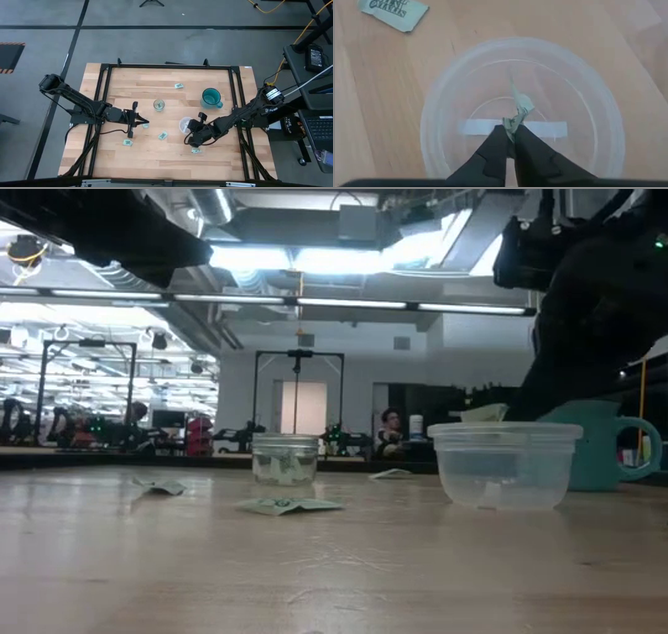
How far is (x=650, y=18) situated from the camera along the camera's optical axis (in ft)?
0.709

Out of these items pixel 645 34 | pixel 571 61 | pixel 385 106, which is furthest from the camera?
pixel 645 34

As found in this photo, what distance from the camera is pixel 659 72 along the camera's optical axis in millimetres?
196

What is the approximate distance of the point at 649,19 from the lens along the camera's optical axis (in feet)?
0.707

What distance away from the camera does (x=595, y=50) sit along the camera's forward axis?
0.643 ft

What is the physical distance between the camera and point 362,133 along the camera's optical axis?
147 millimetres

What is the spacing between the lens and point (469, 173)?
5.9 centimetres

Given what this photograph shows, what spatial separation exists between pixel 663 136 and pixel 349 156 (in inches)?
9.28

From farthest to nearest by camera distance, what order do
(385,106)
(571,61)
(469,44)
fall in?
(469,44) > (385,106) > (571,61)

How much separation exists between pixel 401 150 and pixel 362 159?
2.7 centimetres

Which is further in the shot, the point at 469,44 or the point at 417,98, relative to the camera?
the point at 469,44

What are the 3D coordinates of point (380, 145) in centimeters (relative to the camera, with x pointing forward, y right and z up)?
(14.6, -8.7, -3.7)

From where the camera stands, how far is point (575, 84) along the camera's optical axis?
0.443 feet

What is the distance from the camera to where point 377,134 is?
0.148 meters

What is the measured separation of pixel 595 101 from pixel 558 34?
9.0 centimetres

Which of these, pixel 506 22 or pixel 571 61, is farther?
pixel 506 22

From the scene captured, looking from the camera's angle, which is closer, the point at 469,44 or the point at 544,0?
the point at 469,44

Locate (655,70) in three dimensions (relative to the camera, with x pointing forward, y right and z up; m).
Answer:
(0.196, 0.134, 0.020)

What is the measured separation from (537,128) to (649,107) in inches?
3.84

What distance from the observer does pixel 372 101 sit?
6.14 inches

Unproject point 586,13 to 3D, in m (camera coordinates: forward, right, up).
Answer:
(0.209, 0.079, 0.075)

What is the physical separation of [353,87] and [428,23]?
0.080 meters

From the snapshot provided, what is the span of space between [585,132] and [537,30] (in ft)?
0.316
